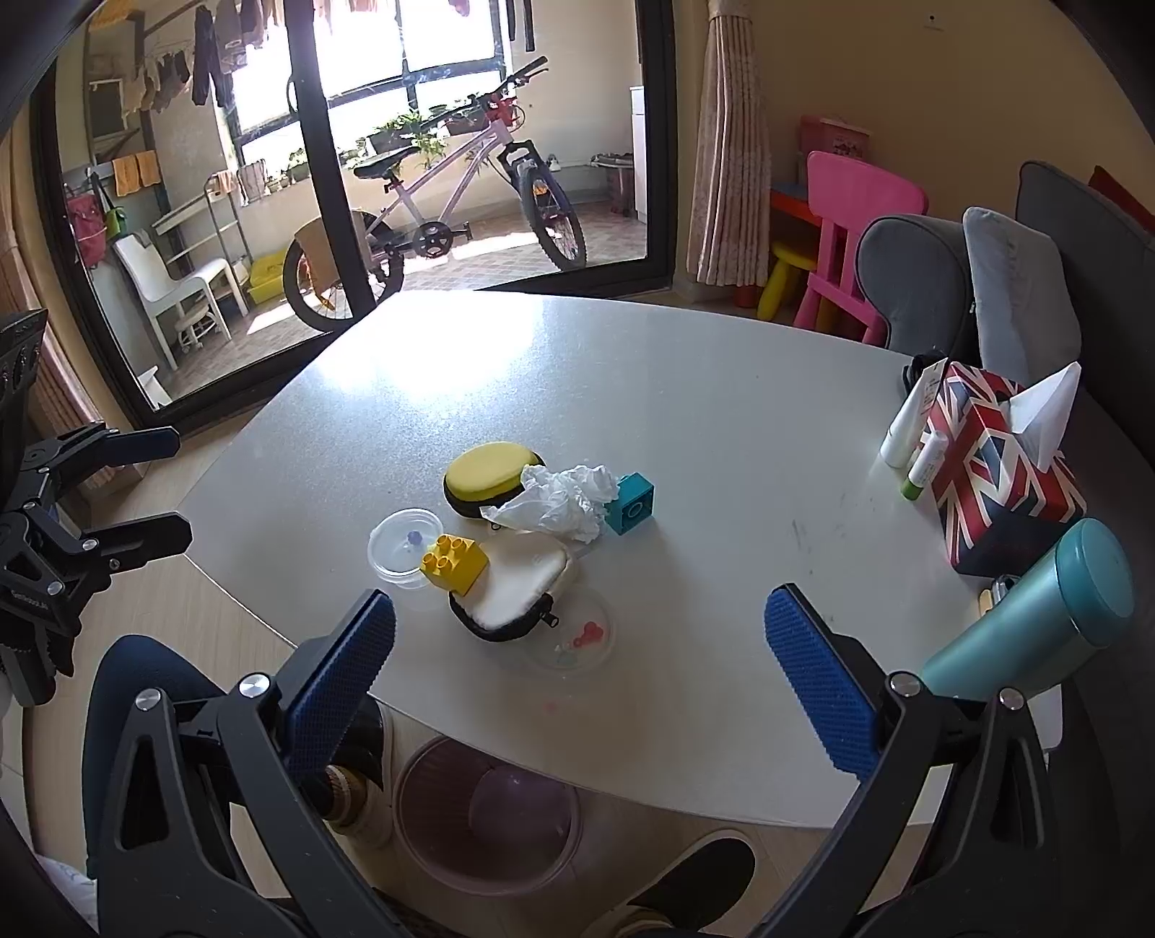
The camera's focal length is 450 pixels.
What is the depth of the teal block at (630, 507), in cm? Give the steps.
Real span ≈ 4.2 cm
Edges: (617, 532), (646, 479)
Span in pixels = √((646 - 617)² + (532 - 479)²) = 60 px
Distance = focal length × real span / span in pixels = 450 × 4.2 / 60 = 31.5 cm
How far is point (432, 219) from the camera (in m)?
1.422
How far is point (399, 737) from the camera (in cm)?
59.4
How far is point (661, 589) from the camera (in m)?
0.284
